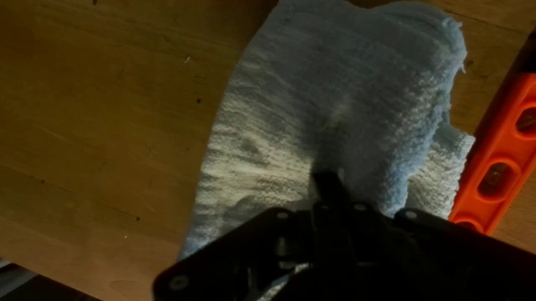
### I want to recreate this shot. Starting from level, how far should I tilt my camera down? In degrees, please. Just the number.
70

